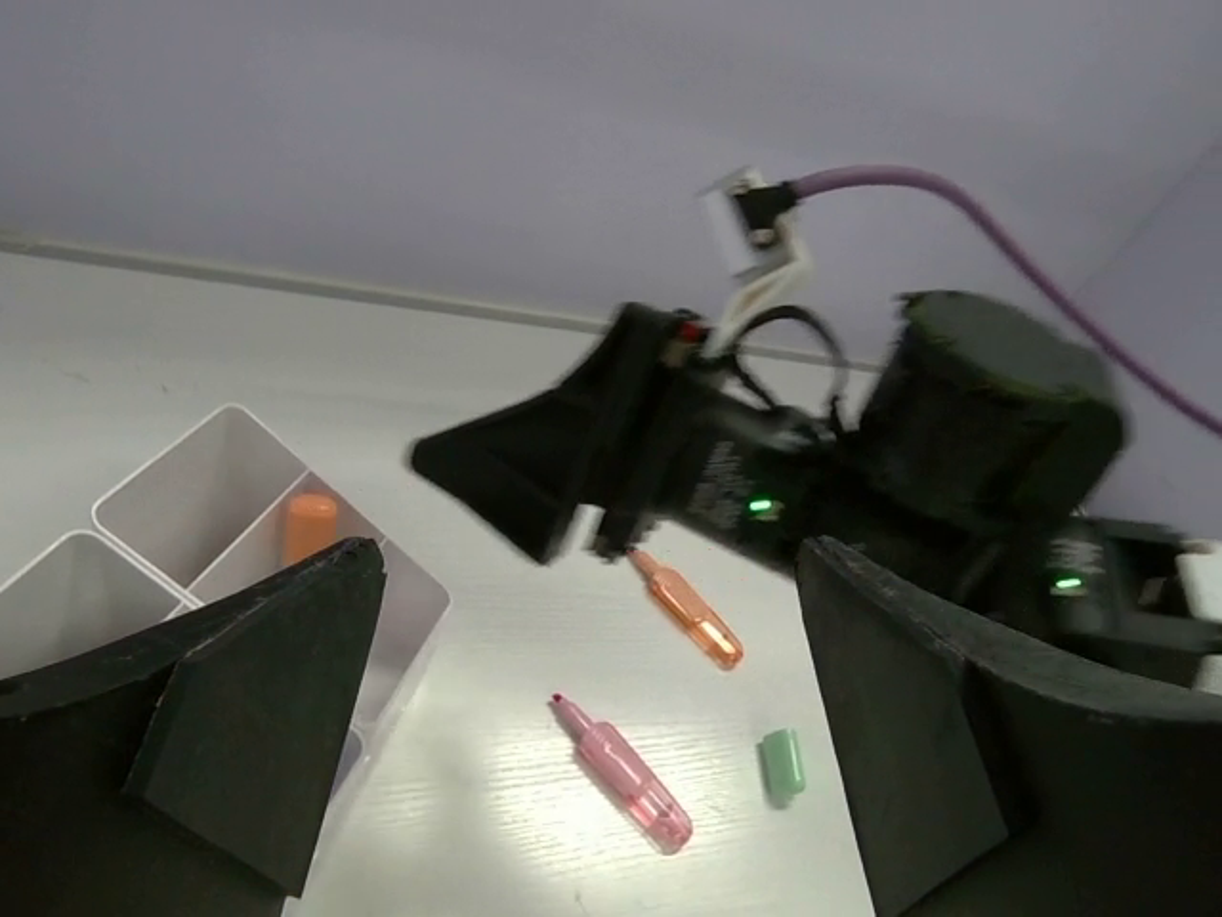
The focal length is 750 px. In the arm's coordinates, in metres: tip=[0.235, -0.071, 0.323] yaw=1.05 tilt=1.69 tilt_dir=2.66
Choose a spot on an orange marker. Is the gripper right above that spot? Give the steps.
Orange marker: at (312, 520)
Going straight down, the gripper lands: below the picture
Offset right in the picture ~ -0.087 m
Offset up in the picture ~ 0.164 m
Picture right, in the arm's axes = (cos(yaw), sin(yaw)) = (cos(1.05), sin(1.05)) = (0.498, 0.867)
Picture up, in the arm's axes = (-sin(yaw), cos(yaw)) = (-0.867, 0.498)
Move = offset right * picture right + offset up * picture up = -0.087 * (0.498, 0.867) + 0.164 * (-0.867, 0.498) = (-0.186, 0.006) m
Goal = tip + move = (0.235, -0.071) + (-0.186, 0.006) = (0.049, -0.065) m
Distance to move = sqrt((-0.186)**2 + 0.006**2) = 0.186 m
Lined up (within 0.02 m)? 0.186 >= 0.02, so no
